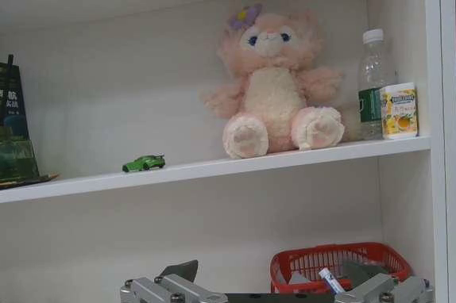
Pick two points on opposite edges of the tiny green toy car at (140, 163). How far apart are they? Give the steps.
True size ~ 7.8 cm
Edges: (122, 166), (164, 160)
Size in pixels = sqrt((164 - 122)**2 + (166 - 160)**2) = 42 px
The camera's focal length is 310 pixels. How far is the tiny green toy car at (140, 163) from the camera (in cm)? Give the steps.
Distance = focal length * true size / size in pixels = 310 * 7.8 / 42 = 57.6 cm
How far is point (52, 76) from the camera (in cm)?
68.9
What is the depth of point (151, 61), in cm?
66.9
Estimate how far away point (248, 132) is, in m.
0.460
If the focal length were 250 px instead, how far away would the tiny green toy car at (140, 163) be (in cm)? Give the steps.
Distance = focal length * true size / size in pixels = 250 * 7.8 / 42 = 46.4 cm
